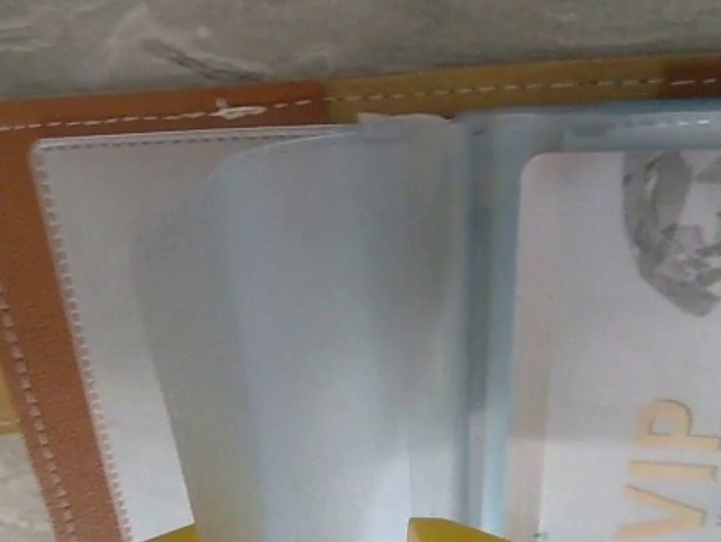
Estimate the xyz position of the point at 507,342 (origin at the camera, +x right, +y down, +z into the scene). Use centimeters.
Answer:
(2.1, 1.0, 10.1)

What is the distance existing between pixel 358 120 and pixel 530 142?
23 mm

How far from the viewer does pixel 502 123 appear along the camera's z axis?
0.091 metres

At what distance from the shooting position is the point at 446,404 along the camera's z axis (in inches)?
4.18

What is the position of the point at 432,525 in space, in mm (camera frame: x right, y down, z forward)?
(9, 32, 86)

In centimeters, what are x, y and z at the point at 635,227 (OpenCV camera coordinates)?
(3.5, -0.6, 9.1)

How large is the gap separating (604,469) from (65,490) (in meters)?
0.100

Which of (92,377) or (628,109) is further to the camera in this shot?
(92,377)

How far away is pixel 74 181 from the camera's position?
4.13 inches

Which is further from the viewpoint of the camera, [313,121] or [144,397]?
[144,397]

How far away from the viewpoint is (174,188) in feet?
0.339

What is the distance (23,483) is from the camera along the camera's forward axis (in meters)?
0.136

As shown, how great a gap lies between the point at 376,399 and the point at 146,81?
2.25 inches

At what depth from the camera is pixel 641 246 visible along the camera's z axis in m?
0.092

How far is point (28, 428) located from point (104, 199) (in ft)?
0.169

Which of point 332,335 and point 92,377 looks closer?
point 332,335

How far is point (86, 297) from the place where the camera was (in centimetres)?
11.3

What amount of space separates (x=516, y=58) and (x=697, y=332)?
0.044 m

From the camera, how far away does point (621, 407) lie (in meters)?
0.102

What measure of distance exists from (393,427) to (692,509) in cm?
4.8

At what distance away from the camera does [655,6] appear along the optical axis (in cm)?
9.0
